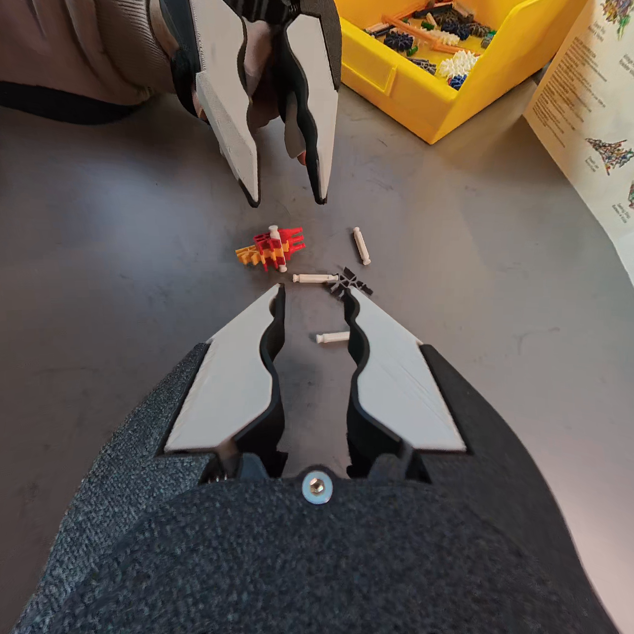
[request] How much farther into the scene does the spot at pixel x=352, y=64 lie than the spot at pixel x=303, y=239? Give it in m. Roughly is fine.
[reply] Around 0.07 metres, I think.
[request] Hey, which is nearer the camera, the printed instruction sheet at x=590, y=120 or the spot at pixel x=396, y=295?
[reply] The closer one is the spot at pixel x=396, y=295.
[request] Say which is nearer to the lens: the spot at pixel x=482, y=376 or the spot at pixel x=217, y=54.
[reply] The spot at pixel x=217, y=54, by the look of it.
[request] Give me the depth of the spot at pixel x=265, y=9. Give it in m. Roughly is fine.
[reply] Its depth is about 0.15 metres.
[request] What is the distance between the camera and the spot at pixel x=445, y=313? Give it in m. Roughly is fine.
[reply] I'd estimate 0.20 metres.
